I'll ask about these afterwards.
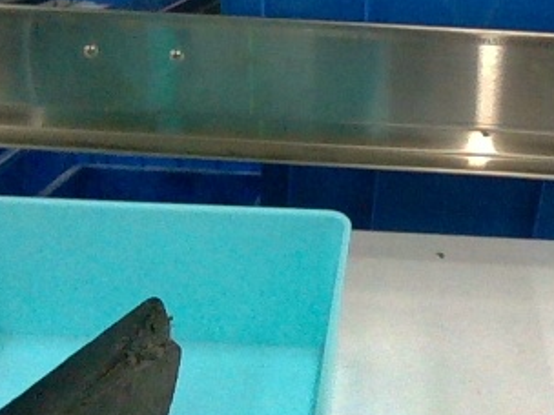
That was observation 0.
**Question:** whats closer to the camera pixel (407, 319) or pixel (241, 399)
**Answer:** pixel (241, 399)

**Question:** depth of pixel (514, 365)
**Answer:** 0.458 m

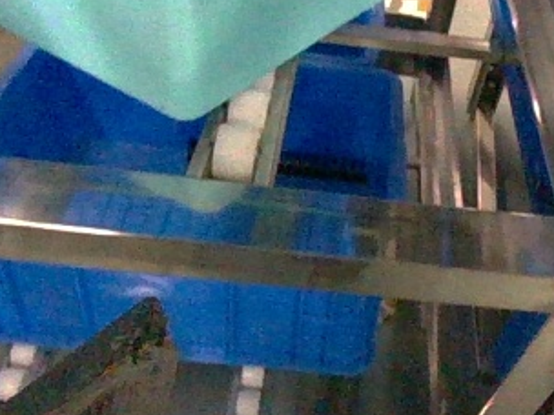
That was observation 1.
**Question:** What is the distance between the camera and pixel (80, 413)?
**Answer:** 0.082 m

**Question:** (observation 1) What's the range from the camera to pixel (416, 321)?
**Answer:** 0.976 m

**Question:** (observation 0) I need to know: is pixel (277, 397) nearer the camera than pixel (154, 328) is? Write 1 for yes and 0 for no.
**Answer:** 0

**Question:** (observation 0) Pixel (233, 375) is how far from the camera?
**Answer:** 0.442 m

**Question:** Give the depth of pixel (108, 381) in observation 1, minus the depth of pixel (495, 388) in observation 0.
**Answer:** -0.357 m

